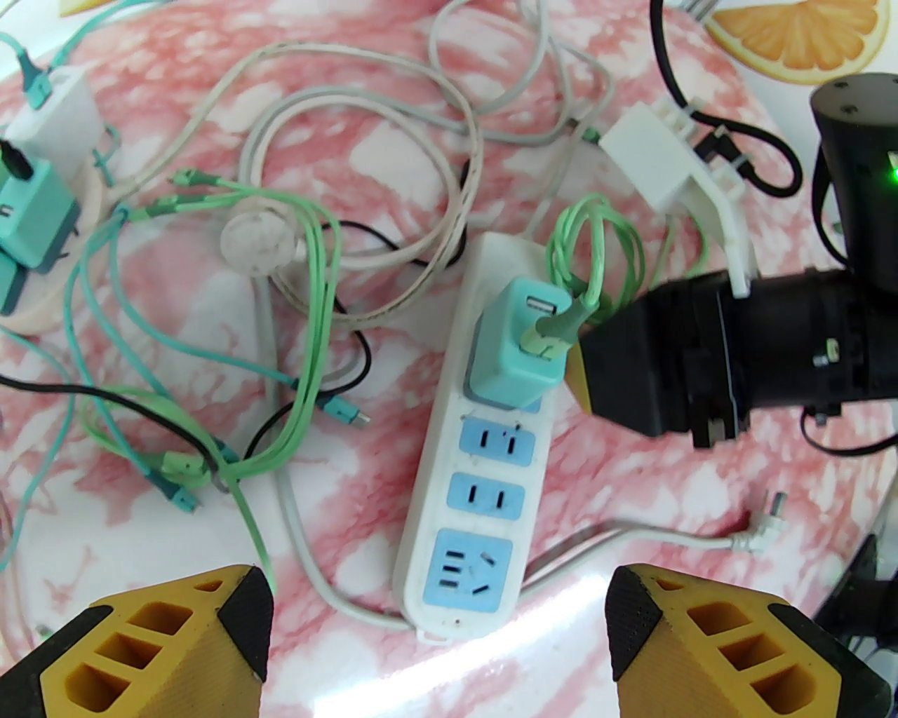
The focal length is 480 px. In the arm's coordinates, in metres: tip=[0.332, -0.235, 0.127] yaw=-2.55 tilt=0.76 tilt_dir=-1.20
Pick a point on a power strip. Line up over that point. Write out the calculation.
Power strip: at (421, 504)
Going straight down, the gripper lands at: (356, 529)
Error right in the picture ~ 0.024 m
Error up in the picture ~ 0.013 m
Picture right, in the arm's axes = (cos(yaw), sin(yaw)) = (cos(-2.55), sin(-2.55)) = (-0.830, -0.558)
Picture up, in the arm's axes = (-sin(yaw), cos(yaw)) = (0.558, -0.830)
Move = error right * picture right + error up * picture up = 0.024 * (-0.830, -0.558) + 0.013 * (0.558, -0.830) = (-0.013, -0.024) m
Target = tip + move = (0.332, -0.235) + (-0.013, -0.024) = (0.319, -0.259) m
Length of the move = sqrt((-0.013)**2 + (-0.024)**2) = 0.027 m
Lined up before moving (within 0.02 m)? 0.027 >= 0.02, so no
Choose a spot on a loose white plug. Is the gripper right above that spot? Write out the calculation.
Loose white plug: at (762, 522)
Going straight down, the gripper lands at: (356, 529)
Error right in the picture ~ 0.258 m
Error up in the picture ~ -0.023 m
Picture right, in the arm's axes = (cos(yaw), sin(yaw)) = (cos(-2.55), sin(-2.55)) = (-0.830, -0.558)
Picture up, in the arm's axes = (-sin(yaw), cos(yaw)) = (0.558, -0.830)
Move = error right * picture right + error up * picture up = 0.258 * (-0.830, -0.558) + (-0.023) * (0.558, -0.830) = (-0.227, -0.125) m
Target = tip + move = (0.332, -0.235) + (-0.227, -0.125) = (0.105, -0.360) m
Length of the move = sqrt((-0.227)**2 + (-0.125)**2) = 0.259 m
Lined up (within 0.02 m)? 0.259 >= 0.02, so no
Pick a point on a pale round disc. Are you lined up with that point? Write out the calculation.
Pale round disc: at (256, 242)
Going straight down, the gripper lands at: (356, 529)
Error right in the picture ~ -0.053 m
Error up in the picture ~ 0.121 m
Picture right, in the arm's axes = (cos(yaw), sin(yaw)) = (cos(-2.55), sin(-2.55)) = (-0.830, -0.558)
Picture up, in the arm's axes = (-sin(yaw), cos(yaw)) = (0.558, -0.830)
Move = error right * picture right + error up * picture up = -0.053 * (-0.830, -0.558) + 0.121 * (0.558, -0.830) = (0.112, -0.071) m
Target = tip + move = (0.332, -0.235) + (0.112, -0.071) = (0.444, -0.306) m
Length of the move = sqrt(0.112**2 + (-0.071)**2) = 0.133 m
Lined up (within 0.02 m)? 0.133 >= 0.02, so no
